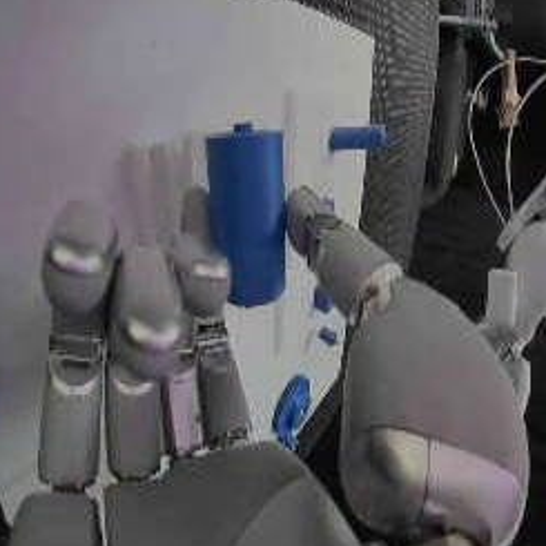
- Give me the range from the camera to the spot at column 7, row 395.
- 3.7 in from the camera.
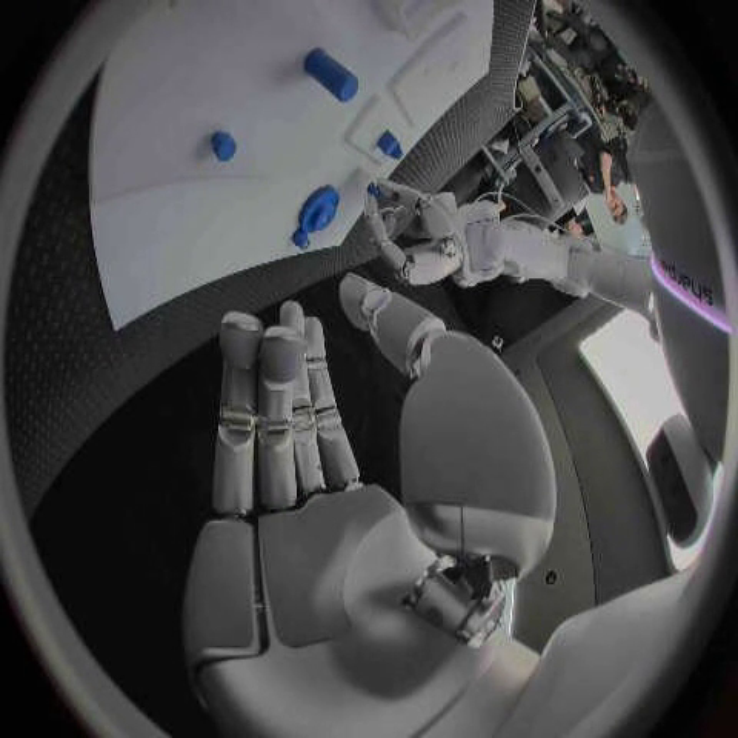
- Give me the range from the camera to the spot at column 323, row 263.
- 17.1 in from the camera.
